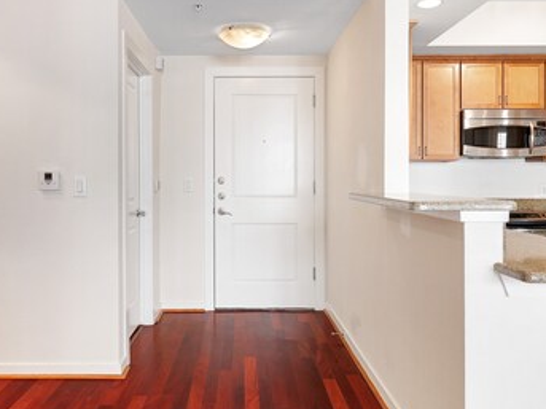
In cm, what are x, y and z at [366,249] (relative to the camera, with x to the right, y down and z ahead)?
(54, 26, 288)

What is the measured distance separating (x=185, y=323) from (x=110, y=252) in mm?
1275

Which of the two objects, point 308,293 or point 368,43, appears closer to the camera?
point 368,43

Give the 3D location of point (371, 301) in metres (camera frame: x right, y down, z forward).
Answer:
(0.55, 0.54, 2.78)

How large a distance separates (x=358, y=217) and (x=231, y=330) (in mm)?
1338

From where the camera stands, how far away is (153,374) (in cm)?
282

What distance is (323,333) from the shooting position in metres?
3.61

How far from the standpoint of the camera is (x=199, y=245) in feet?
13.3

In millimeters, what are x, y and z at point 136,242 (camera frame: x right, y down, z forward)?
(-1029, 282, 3504)

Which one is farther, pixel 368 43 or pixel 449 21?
pixel 449 21

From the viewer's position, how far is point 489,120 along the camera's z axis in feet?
13.2

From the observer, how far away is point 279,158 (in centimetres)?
410

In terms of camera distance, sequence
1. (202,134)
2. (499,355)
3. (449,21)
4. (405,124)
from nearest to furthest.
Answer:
(499,355) < (405,124) < (449,21) < (202,134)

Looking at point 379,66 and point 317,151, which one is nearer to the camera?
point 379,66

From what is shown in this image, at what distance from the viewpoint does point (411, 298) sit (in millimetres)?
2151

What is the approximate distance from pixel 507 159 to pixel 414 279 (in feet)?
9.20

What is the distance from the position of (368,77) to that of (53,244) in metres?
2.05

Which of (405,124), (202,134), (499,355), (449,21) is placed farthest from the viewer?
(202,134)

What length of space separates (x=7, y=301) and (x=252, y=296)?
201cm

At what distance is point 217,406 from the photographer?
245 cm

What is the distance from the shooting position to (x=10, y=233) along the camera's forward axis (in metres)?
2.64

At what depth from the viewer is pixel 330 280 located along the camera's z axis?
13.3 feet

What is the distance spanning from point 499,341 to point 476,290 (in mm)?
177
